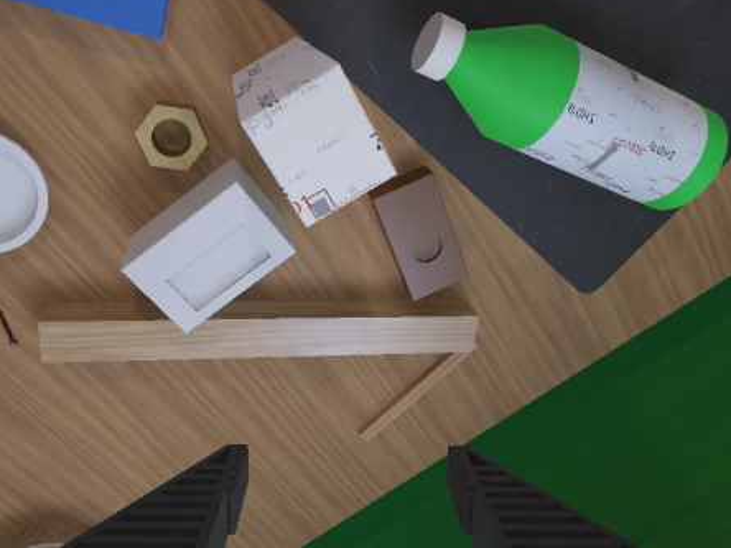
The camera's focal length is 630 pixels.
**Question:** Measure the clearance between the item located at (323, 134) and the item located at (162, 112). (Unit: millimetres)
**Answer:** 25

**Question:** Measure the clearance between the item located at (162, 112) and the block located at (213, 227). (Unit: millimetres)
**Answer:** 13

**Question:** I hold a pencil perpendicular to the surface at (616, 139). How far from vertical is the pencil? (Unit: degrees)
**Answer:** 10

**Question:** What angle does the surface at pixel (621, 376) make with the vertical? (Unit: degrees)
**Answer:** 0

